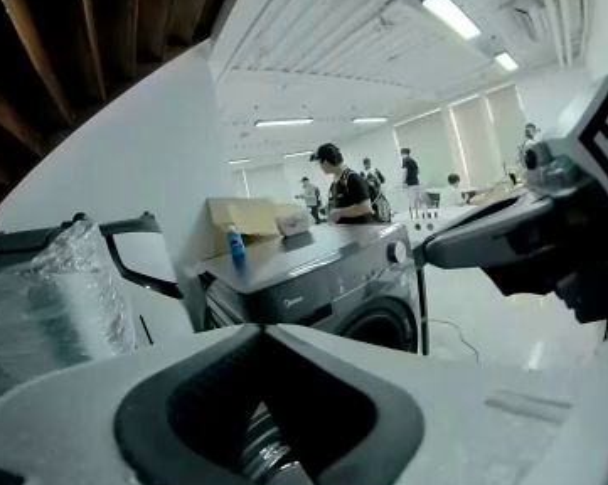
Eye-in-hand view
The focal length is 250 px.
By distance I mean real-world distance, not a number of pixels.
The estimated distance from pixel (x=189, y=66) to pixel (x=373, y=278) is 207 centimeters.
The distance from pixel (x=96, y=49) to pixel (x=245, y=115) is 344 centimeters.
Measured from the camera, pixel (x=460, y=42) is 239 centimeters away.
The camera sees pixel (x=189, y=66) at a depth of 161 centimeters.
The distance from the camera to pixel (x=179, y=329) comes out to 124 centimeters.
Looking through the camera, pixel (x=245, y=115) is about 398 centimeters away.
